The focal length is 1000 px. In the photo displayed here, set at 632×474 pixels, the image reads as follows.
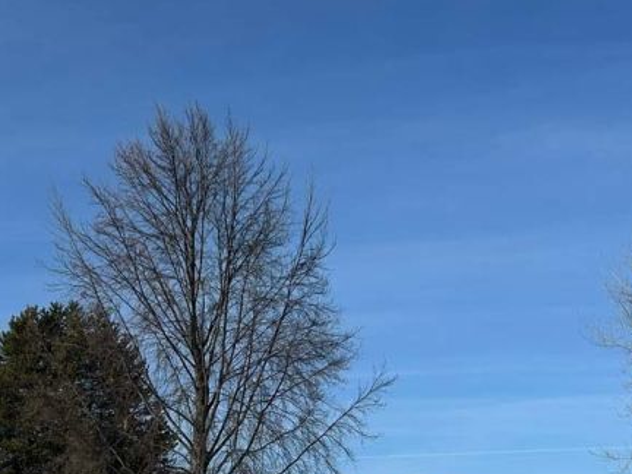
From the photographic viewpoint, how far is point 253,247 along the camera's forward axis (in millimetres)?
25461

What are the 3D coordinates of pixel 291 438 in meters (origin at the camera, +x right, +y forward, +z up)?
(-0.60, 24.26, -4.94)

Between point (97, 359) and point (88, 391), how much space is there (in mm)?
1498

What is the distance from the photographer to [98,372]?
82.2ft

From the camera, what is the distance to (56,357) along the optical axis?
991 inches

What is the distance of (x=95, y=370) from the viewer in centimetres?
2561

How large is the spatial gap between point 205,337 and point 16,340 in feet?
97.3

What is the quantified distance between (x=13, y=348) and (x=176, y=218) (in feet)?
96.4

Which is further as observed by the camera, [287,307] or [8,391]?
[8,391]

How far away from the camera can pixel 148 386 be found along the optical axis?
24457 mm

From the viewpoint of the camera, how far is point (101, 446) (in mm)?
24790

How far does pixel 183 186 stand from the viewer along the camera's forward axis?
85.4 ft

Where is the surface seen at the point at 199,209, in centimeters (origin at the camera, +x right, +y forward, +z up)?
(-303, 2587, 69)

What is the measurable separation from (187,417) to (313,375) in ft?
10.8

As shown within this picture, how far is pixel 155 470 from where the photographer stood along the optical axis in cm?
2548

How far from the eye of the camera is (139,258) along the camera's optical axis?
82.4 feet

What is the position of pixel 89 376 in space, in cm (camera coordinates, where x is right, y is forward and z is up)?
(-605, 2642, -374)

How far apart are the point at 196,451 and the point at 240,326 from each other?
3223mm

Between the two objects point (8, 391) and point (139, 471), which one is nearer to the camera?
point (139, 471)

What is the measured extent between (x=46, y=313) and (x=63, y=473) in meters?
23.5
